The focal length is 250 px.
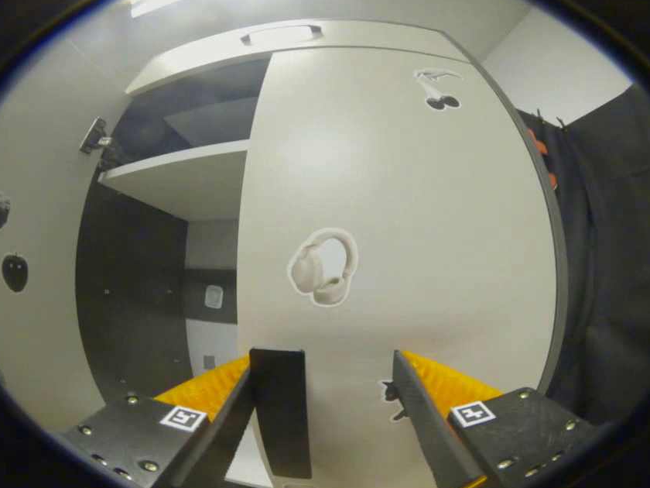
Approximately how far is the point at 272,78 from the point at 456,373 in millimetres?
295

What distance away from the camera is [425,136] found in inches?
6.63

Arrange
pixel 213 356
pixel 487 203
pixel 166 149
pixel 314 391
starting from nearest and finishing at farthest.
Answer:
pixel 314 391 < pixel 487 203 < pixel 166 149 < pixel 213 356

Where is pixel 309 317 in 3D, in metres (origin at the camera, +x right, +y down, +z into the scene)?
(-0.010, 0.051, 0.145)

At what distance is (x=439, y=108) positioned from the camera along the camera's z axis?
175 millimetres

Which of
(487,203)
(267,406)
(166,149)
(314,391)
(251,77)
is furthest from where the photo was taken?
(166,149)

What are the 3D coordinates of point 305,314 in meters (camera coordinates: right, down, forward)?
(-0.012, 0.049, 0.146)

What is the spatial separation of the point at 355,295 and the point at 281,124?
0.155 metres

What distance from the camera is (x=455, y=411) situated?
0.062 metres

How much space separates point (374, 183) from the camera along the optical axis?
16.1 centimetres

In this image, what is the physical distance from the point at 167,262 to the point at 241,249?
0.342 m

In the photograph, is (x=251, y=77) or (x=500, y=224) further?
(x=251, y=77)

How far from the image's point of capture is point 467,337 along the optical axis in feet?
0.451

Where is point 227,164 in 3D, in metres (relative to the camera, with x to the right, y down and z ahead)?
(-0.105, -0.098, 0.243)

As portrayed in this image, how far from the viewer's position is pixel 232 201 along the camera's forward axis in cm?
36.7

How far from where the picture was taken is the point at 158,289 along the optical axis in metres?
0.361

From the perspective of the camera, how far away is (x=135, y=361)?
0.261 meters

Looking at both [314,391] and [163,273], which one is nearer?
[314,391]

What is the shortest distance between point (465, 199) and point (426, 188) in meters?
0.031

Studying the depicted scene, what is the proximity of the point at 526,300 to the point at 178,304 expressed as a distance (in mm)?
533

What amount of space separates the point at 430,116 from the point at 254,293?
209 mm

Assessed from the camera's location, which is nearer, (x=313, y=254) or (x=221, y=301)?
(x=313, y=254)

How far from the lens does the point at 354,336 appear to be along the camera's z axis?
142mm
